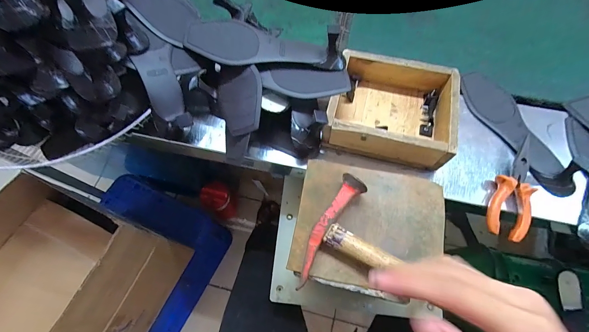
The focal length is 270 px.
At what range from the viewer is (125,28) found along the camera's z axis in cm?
35.5

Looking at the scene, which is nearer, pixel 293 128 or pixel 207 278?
pixel 293 128

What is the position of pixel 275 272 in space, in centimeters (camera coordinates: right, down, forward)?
(-3.2, 18.4, 46.4)

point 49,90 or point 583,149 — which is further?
point 583,149

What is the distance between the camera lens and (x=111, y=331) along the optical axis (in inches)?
23.39

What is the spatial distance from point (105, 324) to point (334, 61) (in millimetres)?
680

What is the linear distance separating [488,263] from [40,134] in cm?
87.0

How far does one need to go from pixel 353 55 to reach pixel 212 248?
34.18 inches

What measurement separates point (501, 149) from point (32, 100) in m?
0.696

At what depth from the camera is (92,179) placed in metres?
1.189

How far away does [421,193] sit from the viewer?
35.7cm

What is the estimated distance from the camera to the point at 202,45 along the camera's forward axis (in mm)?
401

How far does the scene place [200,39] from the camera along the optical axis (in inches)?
15.95

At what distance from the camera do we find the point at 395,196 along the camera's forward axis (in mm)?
356

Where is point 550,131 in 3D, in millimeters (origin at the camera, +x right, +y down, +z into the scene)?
(412, -56, 433)

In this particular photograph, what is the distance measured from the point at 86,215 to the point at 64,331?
25.5 cm

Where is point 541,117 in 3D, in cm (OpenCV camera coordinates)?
(40.9, -8.0, 44.6)

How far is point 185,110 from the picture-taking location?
41.3cm

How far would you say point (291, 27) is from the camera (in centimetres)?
58.0

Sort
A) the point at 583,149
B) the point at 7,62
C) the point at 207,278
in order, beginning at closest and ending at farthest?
1. the point at 7,62
2. the point at 583,149
3. the point at 207,278

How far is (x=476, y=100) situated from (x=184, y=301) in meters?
1.029

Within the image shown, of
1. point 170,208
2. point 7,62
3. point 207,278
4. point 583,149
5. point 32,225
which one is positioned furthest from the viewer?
point 207,278
